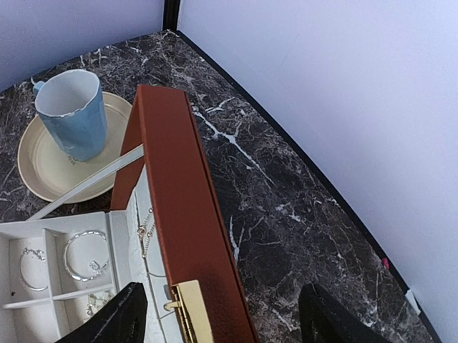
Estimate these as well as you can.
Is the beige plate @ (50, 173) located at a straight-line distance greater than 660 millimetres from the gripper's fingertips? No.
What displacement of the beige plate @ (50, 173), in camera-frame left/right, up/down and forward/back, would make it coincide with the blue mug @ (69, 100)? 40 millimetres to the right, 99 millimetres up, 16 millimetres back.
